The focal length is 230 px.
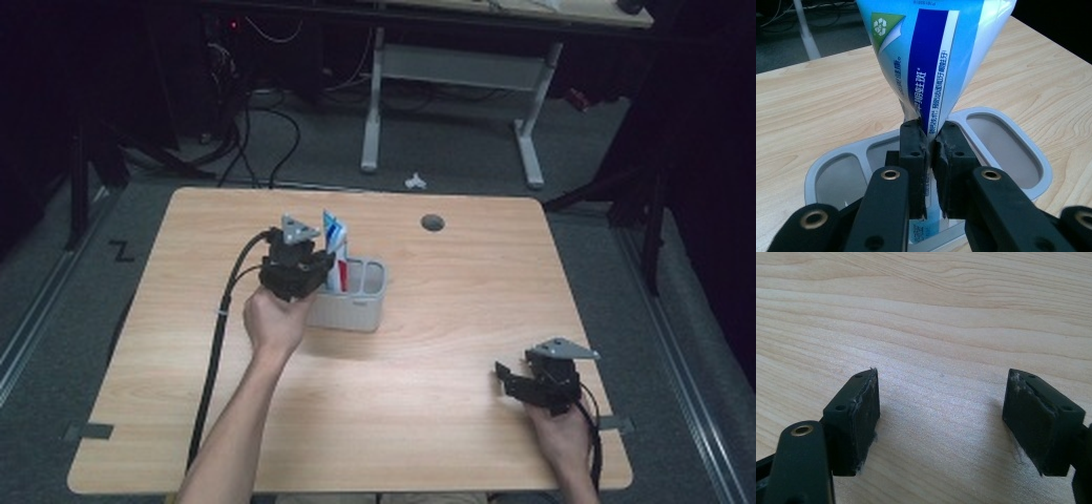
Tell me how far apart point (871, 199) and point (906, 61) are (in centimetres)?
4.6

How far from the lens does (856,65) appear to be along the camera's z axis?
0.371 meters

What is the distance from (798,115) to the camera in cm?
29.2

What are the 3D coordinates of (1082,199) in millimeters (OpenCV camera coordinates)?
(180, 83, 272)

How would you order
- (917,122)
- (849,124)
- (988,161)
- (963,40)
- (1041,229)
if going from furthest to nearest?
(849,124) > (988,161) > (917,122) > (963,40) > (1041,229)

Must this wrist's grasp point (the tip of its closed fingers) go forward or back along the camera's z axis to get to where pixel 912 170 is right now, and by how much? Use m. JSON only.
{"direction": "back", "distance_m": 0.036}

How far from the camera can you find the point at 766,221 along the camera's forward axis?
20.9 centimetres

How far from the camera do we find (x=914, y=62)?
7.8 cm

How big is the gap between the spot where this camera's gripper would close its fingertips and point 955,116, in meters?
0.066

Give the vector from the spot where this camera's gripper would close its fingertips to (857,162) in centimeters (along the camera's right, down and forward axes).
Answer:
(-4.4, 1.6, 3.2)

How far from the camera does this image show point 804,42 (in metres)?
1.380

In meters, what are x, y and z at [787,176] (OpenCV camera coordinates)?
(-0.152, 0.055, 0.240)

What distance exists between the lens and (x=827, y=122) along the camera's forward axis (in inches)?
11.49

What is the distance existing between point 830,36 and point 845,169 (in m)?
1.603

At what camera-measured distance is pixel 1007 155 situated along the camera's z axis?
175mm

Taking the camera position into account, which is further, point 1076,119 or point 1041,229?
point 1076,119

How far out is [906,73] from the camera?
0.081 meters

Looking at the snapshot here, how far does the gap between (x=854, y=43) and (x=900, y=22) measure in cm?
156.1

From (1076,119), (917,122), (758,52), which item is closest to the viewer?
(917,122)

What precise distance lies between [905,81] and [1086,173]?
30.4cm

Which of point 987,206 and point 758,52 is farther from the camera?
point 758,52

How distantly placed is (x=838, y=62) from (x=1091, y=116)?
1.326 feet

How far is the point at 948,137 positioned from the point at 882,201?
42 mm

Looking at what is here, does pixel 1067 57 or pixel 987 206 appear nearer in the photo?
pixel 987 206

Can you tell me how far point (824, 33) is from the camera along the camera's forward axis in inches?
59.05

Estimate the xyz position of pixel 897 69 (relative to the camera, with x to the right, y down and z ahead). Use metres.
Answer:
(-0.010, -0.020, 0.082)

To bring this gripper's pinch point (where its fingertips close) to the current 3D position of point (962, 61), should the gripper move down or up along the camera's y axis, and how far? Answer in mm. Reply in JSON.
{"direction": "up", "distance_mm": 29}
